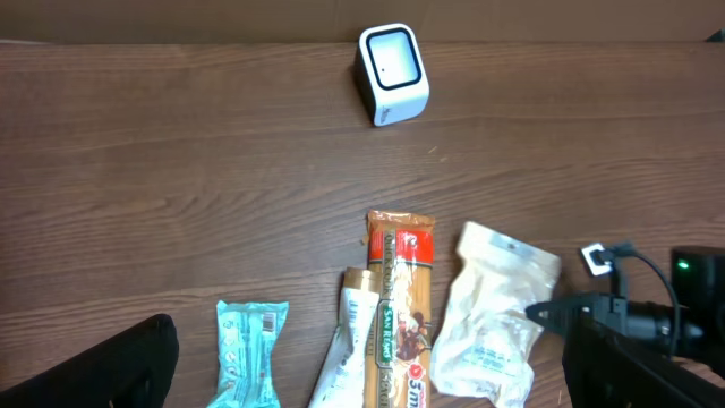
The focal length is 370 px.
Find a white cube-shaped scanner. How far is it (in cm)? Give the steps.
Location: (391, 78)
Edge pixels: (376, 27), (402, 119)
Apparent size = √((402 - 376)² + (119 - 27)²) = 96 px
Physical size ≈ 13.7 cm
Distance from the camera = focal length × physical size / apparent size = 370 × 13.7 / 96 = 52.8 cm
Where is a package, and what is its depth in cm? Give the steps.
Location: (506, 278)
Edge pixels: (448, 305), (540, 328)
Apparent size = √((540 - 448)² + (328 - 305)²) = 95 px
Physical size ≈ 13.2 cm
Distance from the camera = focal length × physical size / apparent size = 370 × 13.2 / 95 = 51.4 cm
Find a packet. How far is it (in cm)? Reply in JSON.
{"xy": [250, 322], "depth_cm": 43.3}
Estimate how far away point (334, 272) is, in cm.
50.0
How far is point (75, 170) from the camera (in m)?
0.483
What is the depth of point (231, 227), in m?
0.496
